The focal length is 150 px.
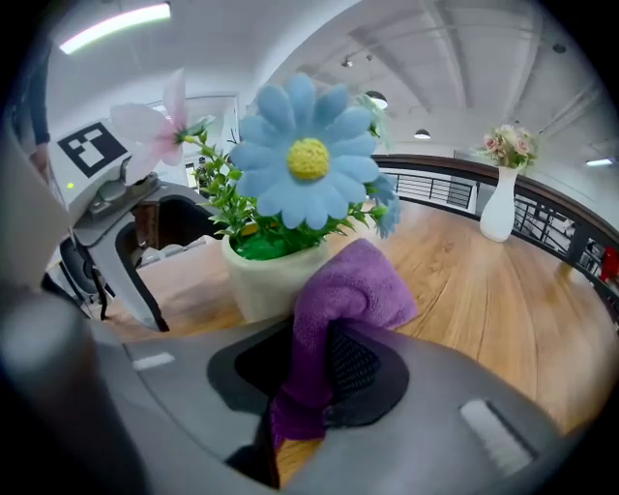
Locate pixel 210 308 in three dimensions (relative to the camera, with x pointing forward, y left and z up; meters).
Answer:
(0.148, 0.121, -0.077)

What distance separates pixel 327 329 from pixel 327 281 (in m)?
0.031

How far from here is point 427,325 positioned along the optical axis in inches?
4.55

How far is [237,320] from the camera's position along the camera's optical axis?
136 millimetres

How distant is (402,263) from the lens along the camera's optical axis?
21.0 centimetres

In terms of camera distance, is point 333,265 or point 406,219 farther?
point 406,219

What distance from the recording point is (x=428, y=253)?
226mm

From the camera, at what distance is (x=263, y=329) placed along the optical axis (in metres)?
0.078

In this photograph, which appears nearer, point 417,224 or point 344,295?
point 344,295

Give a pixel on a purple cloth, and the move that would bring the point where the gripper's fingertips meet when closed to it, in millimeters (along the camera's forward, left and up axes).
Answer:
(350, 293), offset (-15, -33, 21)

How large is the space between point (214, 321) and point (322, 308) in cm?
12.9

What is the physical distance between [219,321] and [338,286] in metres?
0.137

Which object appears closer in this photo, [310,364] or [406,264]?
[310,364]

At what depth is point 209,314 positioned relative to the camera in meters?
0.140

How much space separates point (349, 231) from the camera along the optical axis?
1.073 feet

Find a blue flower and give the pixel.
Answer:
(305, 158)

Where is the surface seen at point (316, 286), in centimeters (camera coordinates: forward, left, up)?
(9.6, -0.4, -2.8)

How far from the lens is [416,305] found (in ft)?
0.459

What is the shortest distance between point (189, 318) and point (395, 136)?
21.997ft
